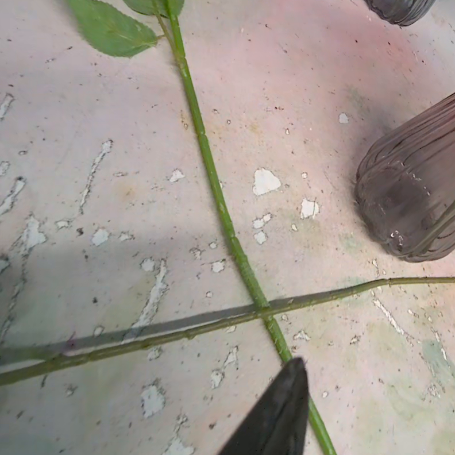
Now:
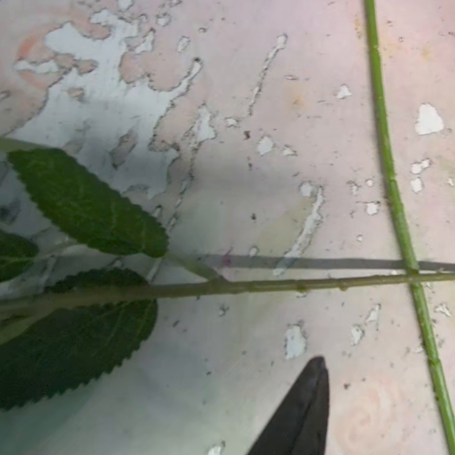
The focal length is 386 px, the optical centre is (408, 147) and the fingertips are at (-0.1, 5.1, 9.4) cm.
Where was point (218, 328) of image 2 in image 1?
[67, 408]
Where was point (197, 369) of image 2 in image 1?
[49, 450]
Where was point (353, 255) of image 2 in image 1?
[203, 311]
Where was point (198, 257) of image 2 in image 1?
[38, 348]
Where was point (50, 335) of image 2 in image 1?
out of view
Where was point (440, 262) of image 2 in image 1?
[293, 296]
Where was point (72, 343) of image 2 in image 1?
out of view
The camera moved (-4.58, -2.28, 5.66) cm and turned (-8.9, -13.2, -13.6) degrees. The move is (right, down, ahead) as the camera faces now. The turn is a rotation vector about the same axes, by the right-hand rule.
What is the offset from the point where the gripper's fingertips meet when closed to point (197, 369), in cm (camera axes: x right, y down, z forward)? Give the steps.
In image 1: (49, 450)
Lens distortion: small
Corrected for the turn = (49, 450) rotated by (8.9, 13.2, 13.6) degrees = (168, 265)
Parallax in y = 265 - 369 = -104 px
Pixels from centre = 265 - 147 = 118 px
Depth = (focal length * move down - pixels from centre * move ahead) / parallax = (386 * (-2.28) - 118 * 5.66) / (-104) = (-880.08 - 667.88) / (-104) = -1547.96 / (-104) = 14.9 cm
Right of the camera: about -8.1 cm
Down from the camera: about 8.0 cm
From the fingertips = (right, down, depth) - fingertips = (-8.1, 8.0, 14.9) - (-0.1, 5.1, 9.4) = (-8.0, 2.9, 5.5) cm
Between the fingers? no
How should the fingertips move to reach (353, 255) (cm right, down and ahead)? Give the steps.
In image 1: (203, 311)
Lens distortion: small
Corrected for the turn = (203, 311) rotated by (8.9, 13.2, 13.6) degrees = (290, 198)
Parallax in x = 290 - 353 = -63 px
Pixels from centre = 290 - 408 = -118 px
Depth = (focal length * move right - pixels from centre * move ahead) / parallax = (386 * (-4.58) - (-118) * 5.66) / (-63) = (-1767.88 - (-667.88)) / (-63) = -1100 / (-63) = 17.5 cm
Right of the camera: about -2.5 cm
Down from the camera: about 4.6 cm
From the fingertips = (right, down, depth) - fingertips = (-2.5, 4.6, 17.5) - (-0.1, 5.1, 9.4) = (-2.4, -0.5, 8.1) cm
Between the fingers? no
